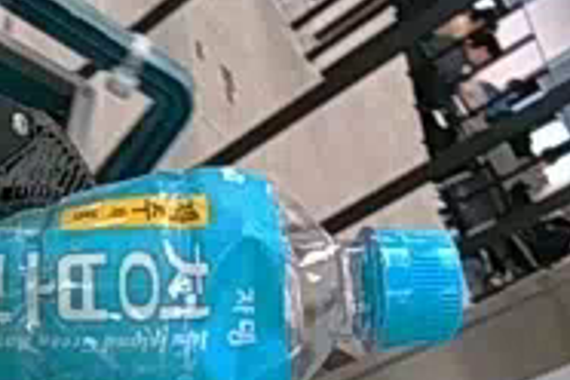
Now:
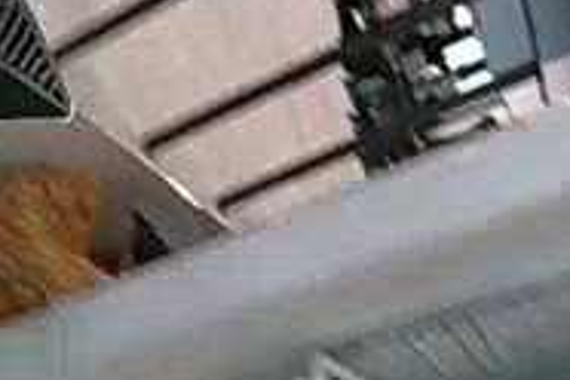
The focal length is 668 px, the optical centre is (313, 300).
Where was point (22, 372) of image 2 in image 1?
out of view
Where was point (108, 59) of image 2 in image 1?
hidden
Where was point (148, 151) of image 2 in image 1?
hidden
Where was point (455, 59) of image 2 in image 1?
[540, 144]
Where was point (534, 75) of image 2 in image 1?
out of view
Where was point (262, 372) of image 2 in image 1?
out of view
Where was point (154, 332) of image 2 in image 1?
out of view
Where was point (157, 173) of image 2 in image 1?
hidden
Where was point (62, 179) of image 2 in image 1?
hidden
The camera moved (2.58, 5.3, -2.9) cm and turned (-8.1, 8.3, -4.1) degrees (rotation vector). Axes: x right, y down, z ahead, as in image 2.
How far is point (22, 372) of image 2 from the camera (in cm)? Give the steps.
Match in image 1: out of view, so can't triangulate
Depth ≈ 36.5 cm
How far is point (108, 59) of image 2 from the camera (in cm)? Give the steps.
Match in image 1: hidden, so can't triangulate
Depth ≈ 140.9 cm
